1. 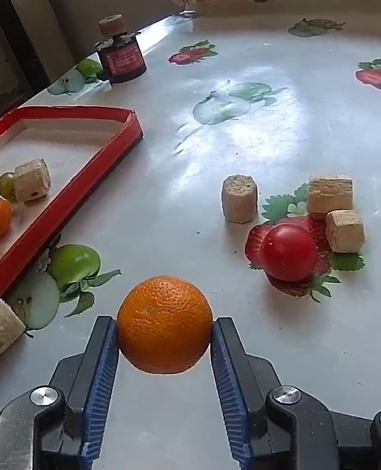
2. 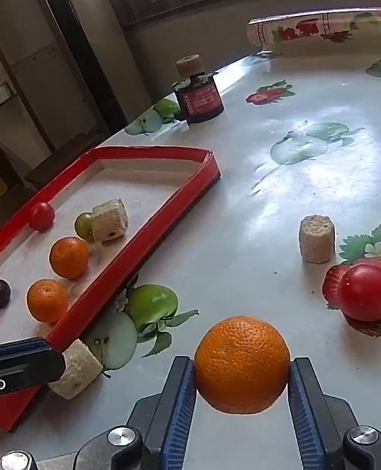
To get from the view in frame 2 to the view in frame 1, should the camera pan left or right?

right

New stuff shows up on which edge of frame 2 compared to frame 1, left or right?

left

